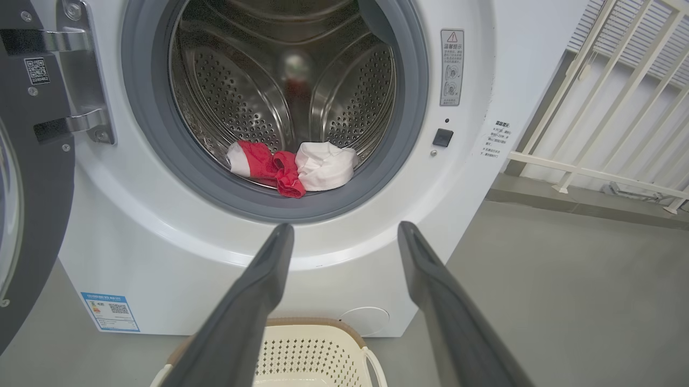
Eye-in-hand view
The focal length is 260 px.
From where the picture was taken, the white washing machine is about 29.2cm away.
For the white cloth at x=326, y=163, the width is 9.0cm.
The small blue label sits 40.7cm from the camera.
